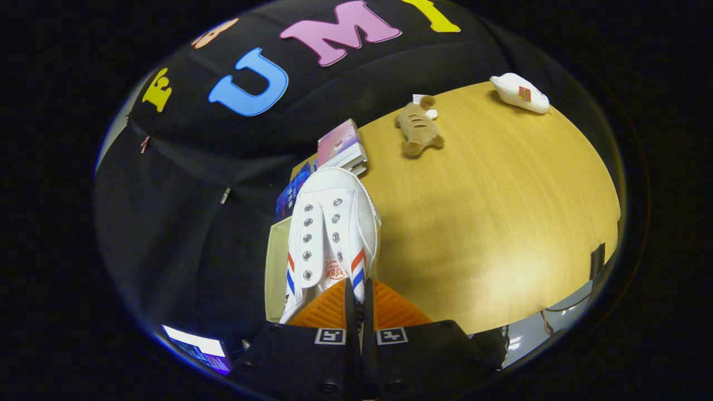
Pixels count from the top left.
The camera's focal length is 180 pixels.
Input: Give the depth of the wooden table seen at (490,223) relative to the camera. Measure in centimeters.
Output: 29.2cm
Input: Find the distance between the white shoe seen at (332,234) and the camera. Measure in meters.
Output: 0.149m
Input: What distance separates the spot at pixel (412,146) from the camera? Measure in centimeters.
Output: 43.1cm
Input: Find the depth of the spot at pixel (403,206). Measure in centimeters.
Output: 43.2cm
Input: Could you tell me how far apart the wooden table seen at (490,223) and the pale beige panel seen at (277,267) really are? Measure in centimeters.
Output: 47.4cm
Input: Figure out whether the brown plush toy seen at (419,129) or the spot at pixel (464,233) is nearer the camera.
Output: The spot at pixel (464,233)
